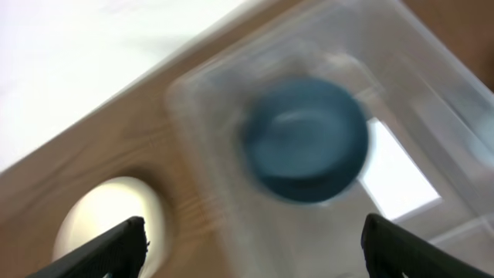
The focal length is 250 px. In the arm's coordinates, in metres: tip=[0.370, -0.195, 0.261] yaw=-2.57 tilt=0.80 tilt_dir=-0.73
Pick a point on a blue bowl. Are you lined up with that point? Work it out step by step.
Blue bowl: at (304, 134)
Spot straight below the gripper: (299, 222)
Offset right in the image ≈ 0.015 m
Offset up in the image ≈ 0.118 m
Image right, in the arm's axes = (cos(yaw), sin(yaw)) = (cos(-2.57), sin(-2.57)) = (-0.841, -0.541)
Image up, in the arm's axes = (-sin(yaw), cos(yaw)) = (0.541, -0.841)
Move = offset right · image right + offset up · image up = 0.015 · (-0.841, -0.541) + 0.118 · (0.541, -0.841) = (0.051, -0.107) m
New position = tip + move = (0.370, -0.195) + (0.051, -0.107) = (0.421, -0.302) m
Distance to move = √(0.051² + (-0.107)²) = 0.119 m
Lined up (within 0.02 m)? 0.119 ≥ 0.02, so no
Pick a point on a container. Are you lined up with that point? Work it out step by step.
Container: at (357, 43)
Spot straight below the gripper: (299, 222)
Offset right in the image ≈ 0.106 m
Offset up in the image ≈ 0.273 m
Image right, in the arm's axes = (cos(yaw), sin(yaw)) = (cos(-2.57), sin(-2.57)) = (-0.841, -0.541)
Image up, in the arm's axes = (-sin(yaw), cos(yaw)) = (0.541, -0.841)
Move = offset right · image right + offset up · image up = 0.106 · (-0.841, -0.541) + 0.273 · (0.541, -0.841) = (0.059, -0.287) m
New position = tip + move = (0.370, -0.195) + (0.059, -0.287) = (0.429, -0.482) m
Distance to move = √(0.059² + (-0.287)²) = 0.293 m
Lined up (within 0.02 m)? 0.293 ≥ 0.02, so no
